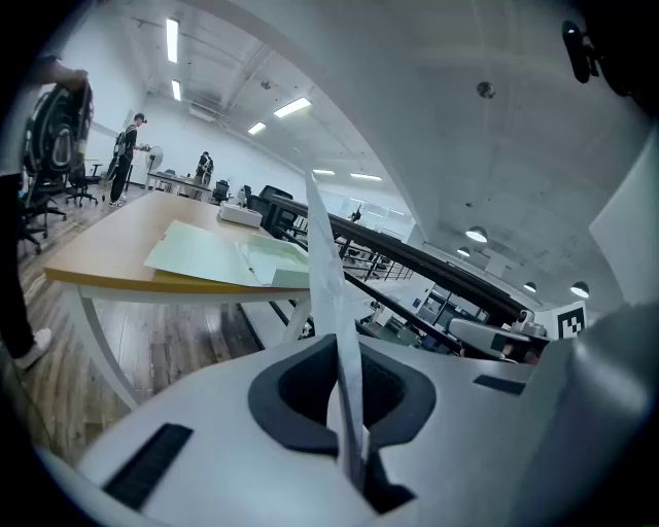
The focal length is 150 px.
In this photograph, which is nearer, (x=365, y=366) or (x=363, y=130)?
(x=365, y=366)

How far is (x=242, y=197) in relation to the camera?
108.4 cm

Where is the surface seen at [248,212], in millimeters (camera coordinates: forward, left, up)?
(871, 501, 302)

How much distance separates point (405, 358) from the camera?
0.069 meters

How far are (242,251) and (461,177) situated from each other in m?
3.888

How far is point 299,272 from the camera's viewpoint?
0.423 meters

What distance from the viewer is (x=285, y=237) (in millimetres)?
1075

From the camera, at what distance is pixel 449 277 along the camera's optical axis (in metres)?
0.457

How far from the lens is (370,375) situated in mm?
71

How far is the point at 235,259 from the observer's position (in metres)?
0.420

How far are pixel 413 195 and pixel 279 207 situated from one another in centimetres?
290.1

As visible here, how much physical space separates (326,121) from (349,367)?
4255 millimetres

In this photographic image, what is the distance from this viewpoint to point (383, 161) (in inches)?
78.75

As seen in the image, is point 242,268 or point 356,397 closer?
point 356,397

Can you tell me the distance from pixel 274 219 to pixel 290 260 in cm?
72.9

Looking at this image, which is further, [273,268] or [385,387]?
[273,268]

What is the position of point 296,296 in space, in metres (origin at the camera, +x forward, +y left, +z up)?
(0.462, 0.105, -0.108)
